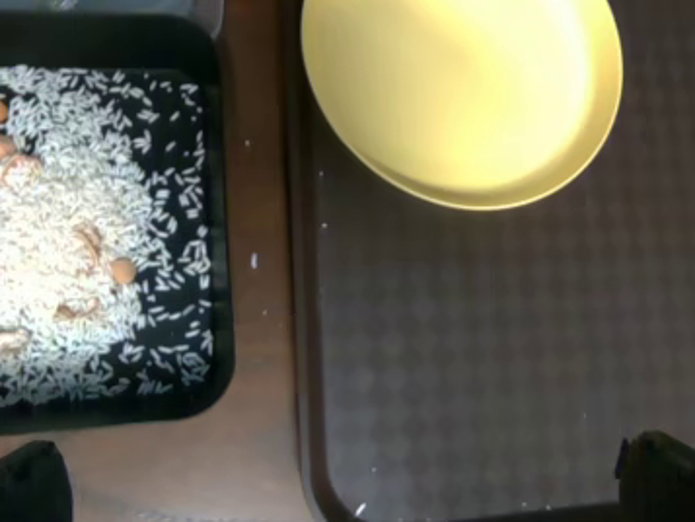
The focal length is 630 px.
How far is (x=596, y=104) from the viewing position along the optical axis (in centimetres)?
36.0

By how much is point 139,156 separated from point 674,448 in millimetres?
287

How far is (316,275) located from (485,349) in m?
0.100

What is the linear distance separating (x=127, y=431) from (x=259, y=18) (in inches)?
8.82

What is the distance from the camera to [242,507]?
0.307m

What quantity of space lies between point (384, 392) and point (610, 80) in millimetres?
217

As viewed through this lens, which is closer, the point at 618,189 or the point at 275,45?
the point at 275,45

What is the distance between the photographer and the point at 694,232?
0.378 meters

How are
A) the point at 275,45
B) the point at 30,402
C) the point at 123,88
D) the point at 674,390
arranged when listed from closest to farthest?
the point at 30,402 → the point at 123,88 → the point at 275,45 → the point at 674,390

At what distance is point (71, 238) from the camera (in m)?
0.304

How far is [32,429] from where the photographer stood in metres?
0.288

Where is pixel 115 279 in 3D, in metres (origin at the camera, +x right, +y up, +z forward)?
(-0.113, -0.009, 0.306)

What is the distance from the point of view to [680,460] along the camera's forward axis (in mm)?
79

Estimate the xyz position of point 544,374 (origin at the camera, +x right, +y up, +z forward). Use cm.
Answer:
(10.7, -6.2, 34.7)

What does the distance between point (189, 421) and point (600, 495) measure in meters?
0.222

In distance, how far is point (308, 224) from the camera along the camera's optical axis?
0.330 metres

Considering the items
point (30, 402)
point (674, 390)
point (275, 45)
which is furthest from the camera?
point (674, 390)

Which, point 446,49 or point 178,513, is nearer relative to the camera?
point 178,513

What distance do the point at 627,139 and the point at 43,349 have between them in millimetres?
340

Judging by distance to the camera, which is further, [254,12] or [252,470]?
[254,12]

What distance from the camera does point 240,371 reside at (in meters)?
0.316

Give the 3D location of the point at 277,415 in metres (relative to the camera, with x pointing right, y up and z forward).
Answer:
(-0.035, -0.077, 0.316)

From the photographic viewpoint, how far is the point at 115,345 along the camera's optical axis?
0.303 metres
